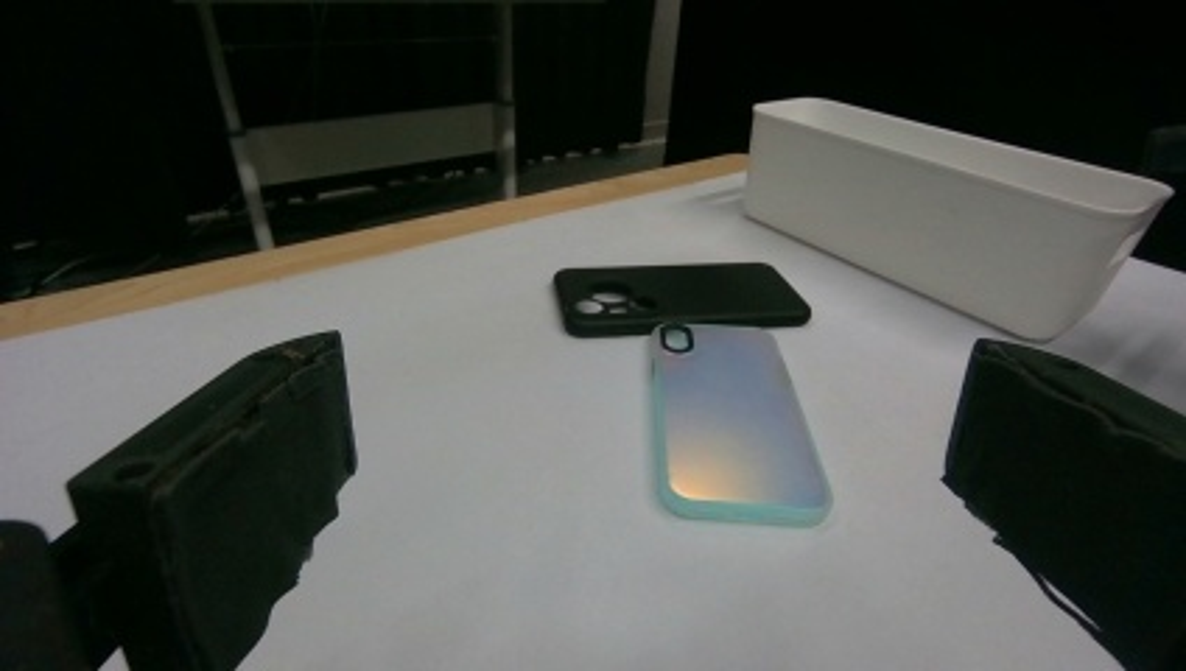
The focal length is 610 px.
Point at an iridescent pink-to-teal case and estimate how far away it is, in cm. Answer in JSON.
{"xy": [734, 420], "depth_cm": 29.9}
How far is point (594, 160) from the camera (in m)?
2.687
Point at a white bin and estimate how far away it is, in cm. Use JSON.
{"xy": [955, 211], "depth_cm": 39.8}
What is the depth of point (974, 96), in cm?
95.4
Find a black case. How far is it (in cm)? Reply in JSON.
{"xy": [678, 297], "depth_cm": 40.0}
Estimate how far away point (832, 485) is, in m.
0.280
